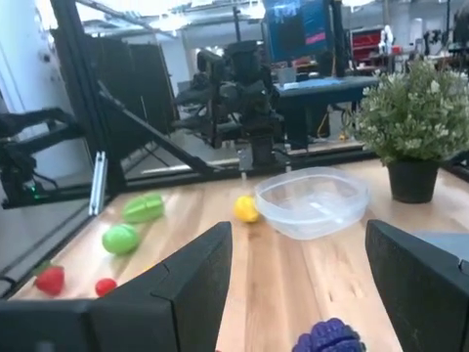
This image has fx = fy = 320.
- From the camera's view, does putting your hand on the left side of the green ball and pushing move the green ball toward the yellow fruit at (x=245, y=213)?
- yes
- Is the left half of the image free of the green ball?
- no
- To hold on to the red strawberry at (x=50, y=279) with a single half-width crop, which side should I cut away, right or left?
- right
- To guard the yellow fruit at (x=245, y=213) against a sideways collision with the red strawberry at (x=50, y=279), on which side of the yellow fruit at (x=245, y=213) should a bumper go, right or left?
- left
